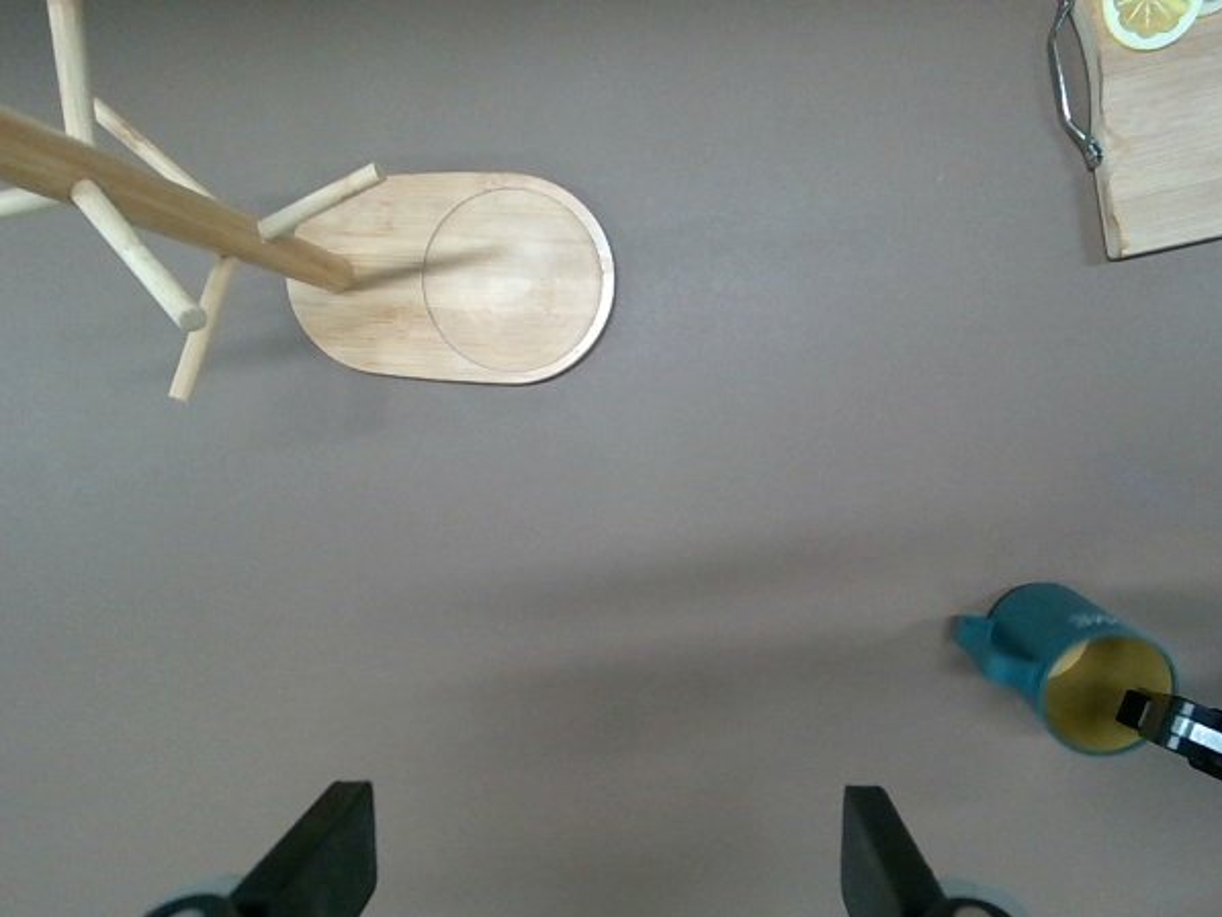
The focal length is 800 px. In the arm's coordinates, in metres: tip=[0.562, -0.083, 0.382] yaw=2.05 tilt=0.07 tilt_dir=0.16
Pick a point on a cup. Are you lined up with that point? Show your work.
Cup: pixel (1044, 643)
Where the gripper would land: (656, 517)
Error right in the picture ≈ 0.215 m
Error up in the picture ≈ -0.061 m
Picture right, in the arm's axes = (cos(yaw), sin(yaw)) = (cos(2.05), sin(2.05)) = (-0.461, 0.887)
Picture up, in the arm's axes = (-sin(yaw), cos(yaw)) = (-0.887, -0.461)
Move = error right · picture right + error up · picture up = 0.215 · (-0.461, 0.887) + (-0.061) · (-0.887, -0.461) = (-0.045, 0.219) m
Target = tip + move = (0.562, -0.083) + (-0.045, 0.219) = (0.517, 0.136) m
Length of the move = √((-0.045)² + 0.219²) = 0.224 m
Lined up (within 0.02 m)? 0.224 ≥ 0.02, so no
